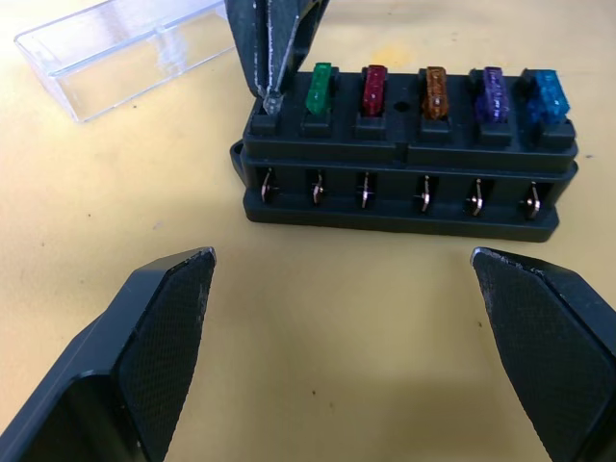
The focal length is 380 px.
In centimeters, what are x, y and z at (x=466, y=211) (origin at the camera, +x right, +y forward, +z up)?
(4.9, 11.5, 0.5)

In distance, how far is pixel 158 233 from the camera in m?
0.125

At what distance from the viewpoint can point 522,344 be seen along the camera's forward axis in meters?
0.078

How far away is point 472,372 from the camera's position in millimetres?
94

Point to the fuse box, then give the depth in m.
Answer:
(404, 163), 0.110 m

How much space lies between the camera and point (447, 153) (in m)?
0.104

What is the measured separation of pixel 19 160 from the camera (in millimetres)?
150

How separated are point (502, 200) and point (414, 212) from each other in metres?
0.026

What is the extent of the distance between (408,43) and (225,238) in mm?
131

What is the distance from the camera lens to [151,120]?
15.9 cm

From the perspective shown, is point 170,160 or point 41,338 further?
point 170,160

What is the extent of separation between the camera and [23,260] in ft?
0.397

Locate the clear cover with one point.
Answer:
(125,52)

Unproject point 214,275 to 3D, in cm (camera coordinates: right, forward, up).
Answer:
(-2.8, 11.4, -1.4)

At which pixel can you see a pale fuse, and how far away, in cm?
(271, 102), 11.2 cm

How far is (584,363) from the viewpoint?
6.1cm

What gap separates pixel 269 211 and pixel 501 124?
0.232 feet
